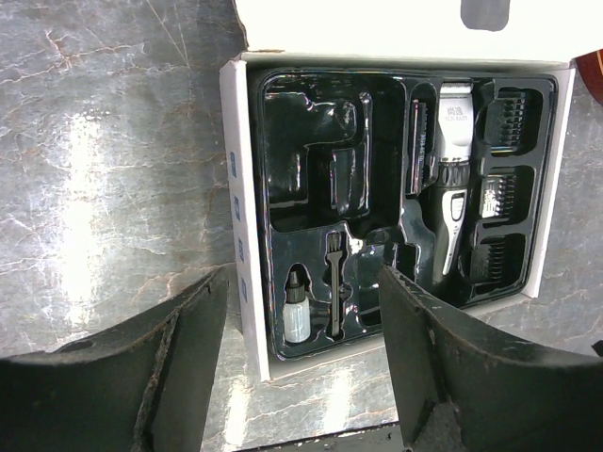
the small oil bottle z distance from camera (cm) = 25.8
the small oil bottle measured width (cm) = 1.8
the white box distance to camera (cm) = 20.7
